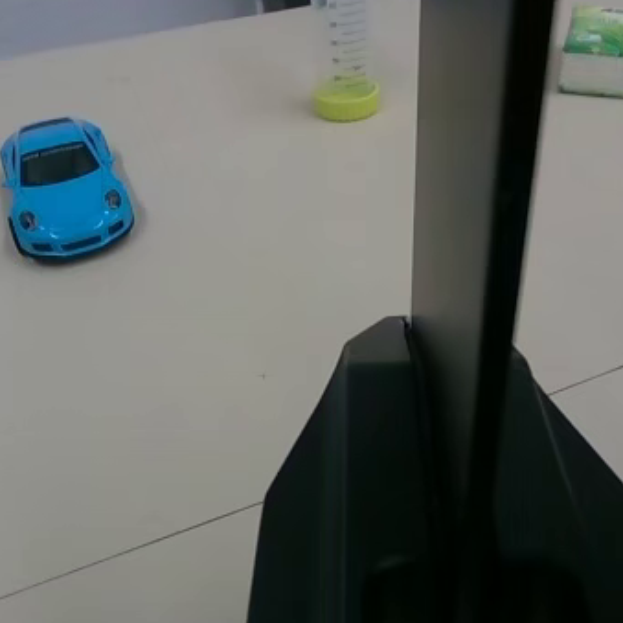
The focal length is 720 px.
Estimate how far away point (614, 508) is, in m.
0.069
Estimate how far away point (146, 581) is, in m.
0.170
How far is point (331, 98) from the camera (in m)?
0.369
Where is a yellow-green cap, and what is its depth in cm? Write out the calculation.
Position in the image: (339, 105)
Endpoints: (315, 106), (377, 99)
Size in the image = √((377 - 315)² + (106 - 99)²) = 62 px
Physical size ≈ 3.2 cm
Depth = focal length × physical size / size in the image = 720 × 3.2 / 62 = 37.2 cm
